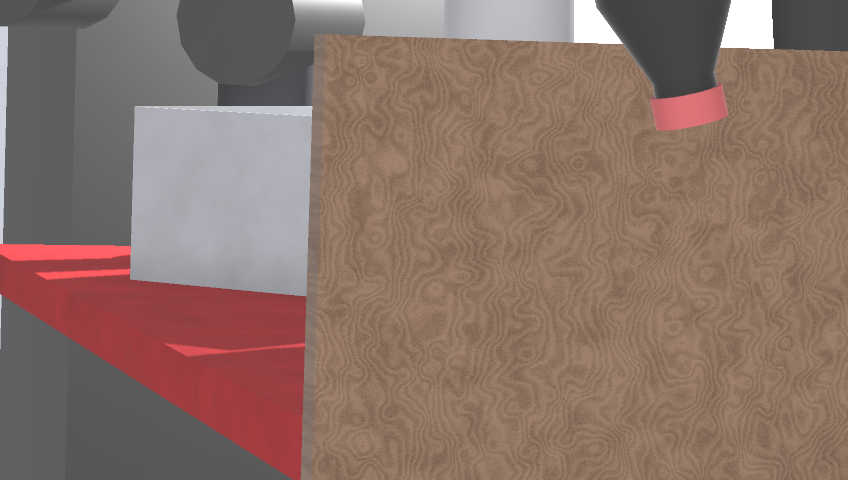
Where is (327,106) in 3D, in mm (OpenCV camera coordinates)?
(-42, -58, 1370)

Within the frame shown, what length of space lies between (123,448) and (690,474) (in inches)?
102.76

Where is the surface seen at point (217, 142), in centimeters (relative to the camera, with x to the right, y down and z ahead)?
(-14.0, -6.6, 215.2)

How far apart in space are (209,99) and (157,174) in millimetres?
1806

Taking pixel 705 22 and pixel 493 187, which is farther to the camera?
pixel 493 187

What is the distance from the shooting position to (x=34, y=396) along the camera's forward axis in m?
4.218

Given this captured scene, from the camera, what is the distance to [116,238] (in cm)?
396.4

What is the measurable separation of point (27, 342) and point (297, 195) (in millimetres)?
2224

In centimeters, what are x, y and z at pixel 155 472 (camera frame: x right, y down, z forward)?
(-33.9, 29.3, 399.9)

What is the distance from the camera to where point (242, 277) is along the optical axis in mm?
2143

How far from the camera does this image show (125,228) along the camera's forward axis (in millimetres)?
3966

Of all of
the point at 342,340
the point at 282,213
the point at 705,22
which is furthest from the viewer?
the point at 282,213

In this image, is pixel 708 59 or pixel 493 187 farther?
pixel 493 187

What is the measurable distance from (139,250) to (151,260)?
0.013 metres

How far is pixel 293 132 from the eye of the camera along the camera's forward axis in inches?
83.20

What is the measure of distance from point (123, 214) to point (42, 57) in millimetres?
337

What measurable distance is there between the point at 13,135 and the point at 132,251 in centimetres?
227.5

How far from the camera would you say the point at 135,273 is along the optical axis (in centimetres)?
219.8

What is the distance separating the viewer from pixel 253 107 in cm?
229.3

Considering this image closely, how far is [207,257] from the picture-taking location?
2160mm

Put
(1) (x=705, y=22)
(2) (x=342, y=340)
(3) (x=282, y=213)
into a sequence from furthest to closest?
1. (3) (x=282, y=213)
2. (2) (x=342, y=340)
3. (1) (x=705, y=22)

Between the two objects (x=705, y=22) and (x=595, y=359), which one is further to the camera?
(x=595, y=359)

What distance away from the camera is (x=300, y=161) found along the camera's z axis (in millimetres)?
2111
